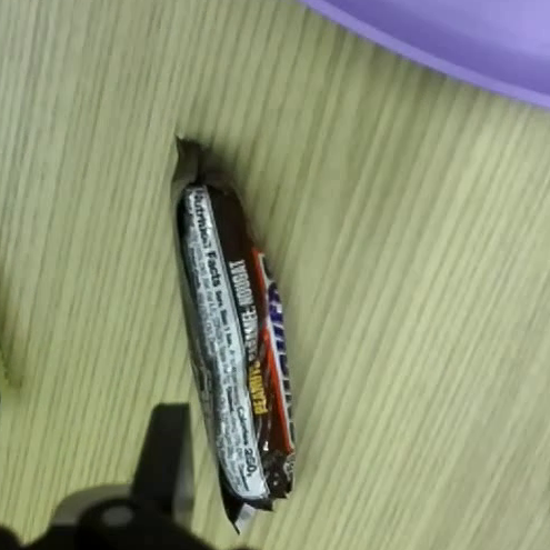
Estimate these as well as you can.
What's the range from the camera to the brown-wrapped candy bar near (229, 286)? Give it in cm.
27.1 centimetres.
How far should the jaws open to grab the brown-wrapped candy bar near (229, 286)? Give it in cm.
3.4 centimetres.
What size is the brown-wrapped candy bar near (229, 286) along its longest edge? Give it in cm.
12.4 centimetres.
